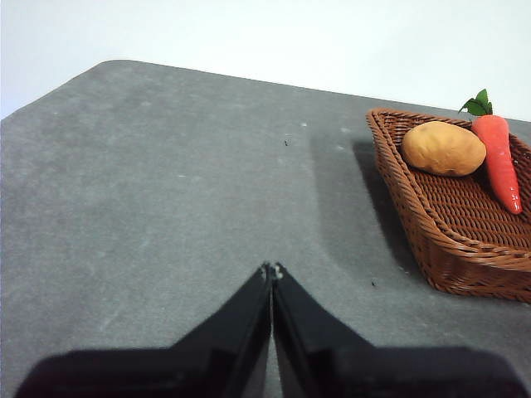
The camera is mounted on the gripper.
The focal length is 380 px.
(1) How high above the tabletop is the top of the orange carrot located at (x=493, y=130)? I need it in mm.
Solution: 86
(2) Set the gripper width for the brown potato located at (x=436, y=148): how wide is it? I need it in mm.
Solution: 60
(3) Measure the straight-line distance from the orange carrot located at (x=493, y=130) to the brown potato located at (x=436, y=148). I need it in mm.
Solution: 82
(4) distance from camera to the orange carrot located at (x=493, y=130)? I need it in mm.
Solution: 451
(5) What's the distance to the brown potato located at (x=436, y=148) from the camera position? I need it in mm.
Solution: 431
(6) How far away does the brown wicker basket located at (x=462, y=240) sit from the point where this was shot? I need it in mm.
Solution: 260
